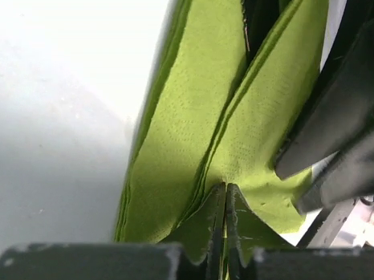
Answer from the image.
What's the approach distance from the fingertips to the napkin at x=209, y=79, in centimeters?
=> The napkin at x=209, y=79 is 1.2 cm ahead.
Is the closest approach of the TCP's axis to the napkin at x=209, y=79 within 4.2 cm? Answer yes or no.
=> no
